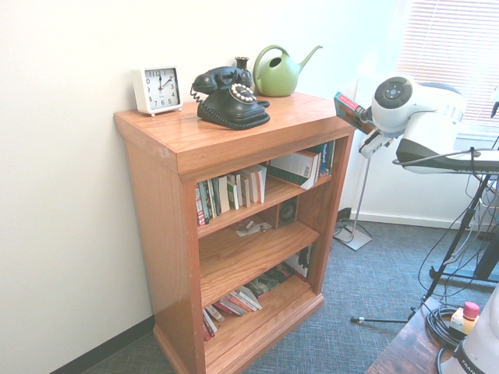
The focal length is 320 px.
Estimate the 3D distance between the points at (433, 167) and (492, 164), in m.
0.091
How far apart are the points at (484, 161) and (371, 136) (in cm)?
26.6
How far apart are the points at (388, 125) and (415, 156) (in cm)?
10.4
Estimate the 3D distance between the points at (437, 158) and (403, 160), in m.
0.061
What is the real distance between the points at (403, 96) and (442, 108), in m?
0.079
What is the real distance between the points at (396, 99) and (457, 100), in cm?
11.3
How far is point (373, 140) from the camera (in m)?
0.789
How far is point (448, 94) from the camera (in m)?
0.609
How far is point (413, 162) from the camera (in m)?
0.623
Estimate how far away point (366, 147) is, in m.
0.798
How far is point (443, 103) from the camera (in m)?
0.607
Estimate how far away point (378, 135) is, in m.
0.775
